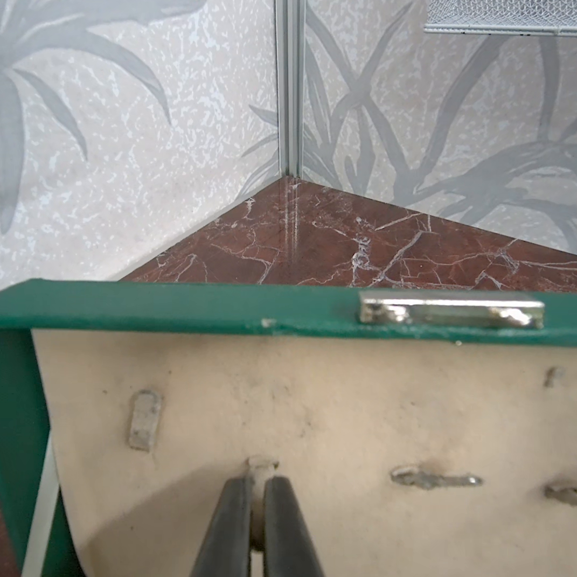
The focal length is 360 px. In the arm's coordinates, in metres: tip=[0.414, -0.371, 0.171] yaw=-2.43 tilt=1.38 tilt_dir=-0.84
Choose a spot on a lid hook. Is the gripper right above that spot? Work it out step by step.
Lid hook: at (262, 465)
Spot straight below the gripper: below the image
Gap right in the image ≈ 0.001 m
Gap up in the image ≈ 0.011 m
Image right, in the arm's axes = (cos(yaw), sin(yaw)) = (cos(-2.43), sin(-2.43)) = (-0.757, -0.653)
Image up, in the arm's axes = (-sin(yaw), cos(yaw)) = (0.653, -0.757)
Move = gap right × image right + gap up × image up = 0.001 × (-0.757, -0.653) + 0.011 × (0.653, -0.757) = (0.006, -0.009) m
Goal = tip + move = (0.414, -0.371) + (0.006, -0.009) = (0.420, -0.380) m
Length of the move = √(0.006² + (-0.009)²) = 0.011 m
Lined up (within 0.02 m)? 0.011 < 0.02, so yes
